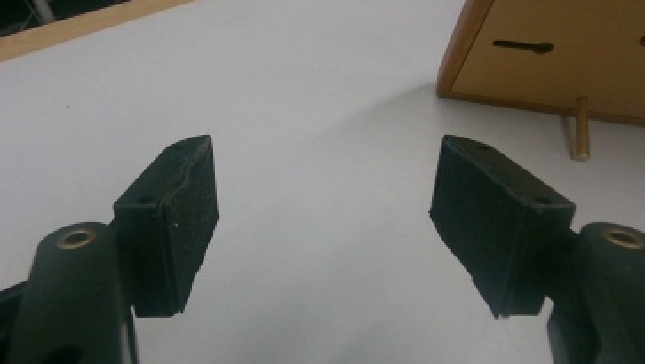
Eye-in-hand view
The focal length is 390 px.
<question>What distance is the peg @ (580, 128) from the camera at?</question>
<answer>Around 24.8 cm.</answer>
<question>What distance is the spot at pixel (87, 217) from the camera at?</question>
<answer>Around 19.3 cm.</answer>
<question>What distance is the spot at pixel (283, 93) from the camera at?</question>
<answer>Around 27.4 cm.</answer>
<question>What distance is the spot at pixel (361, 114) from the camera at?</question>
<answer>Around 26.0 cm.</answer>
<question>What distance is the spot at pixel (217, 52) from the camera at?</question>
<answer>Around 30.9 cm.</answer>
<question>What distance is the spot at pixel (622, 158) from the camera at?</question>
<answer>Around 23.9 cm.</answer>
